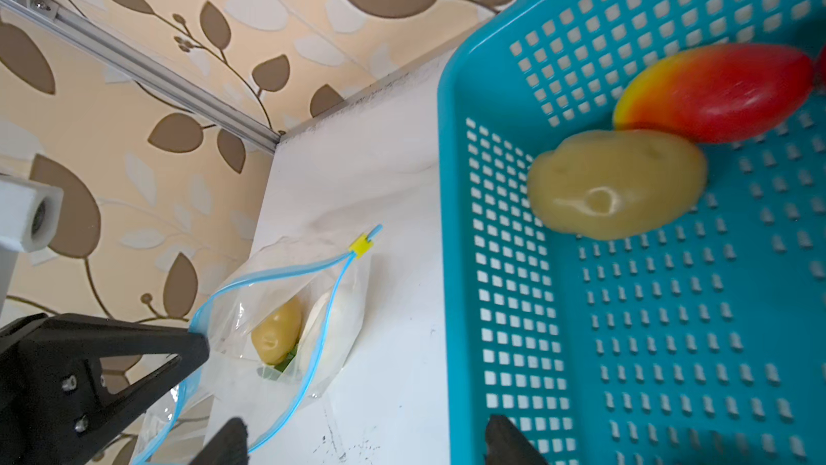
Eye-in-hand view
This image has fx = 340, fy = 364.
left/right distance from the fingertips to the potato @ <618, 191>
a: 14.9 centimetres left b: 14.9 centimetres right
=> b
Estimate how far from the lens the potato @ <618, 191> is.
a: 20.1 centimetres b: 8.6 centimetres c: 13.2 centimetres
=> a
If the gripper were to line up with the red-yellow fruit @ <713, 93>, would it shift left or right?
a: left b: right
=> b
If the hand keeps moving straight where it points, how far until the fingertips are level with the red-yellow fruit @ <713, 93>?
a: 28.1 centimetres b: 13.6 centimetres c: 19.6 centimetres
=> b
In this camera frame, is the red-yellow fruit @ <713, 93> above or below where the gripper is pointing, i.e. should it move up or down?
a: up b: down
=> a
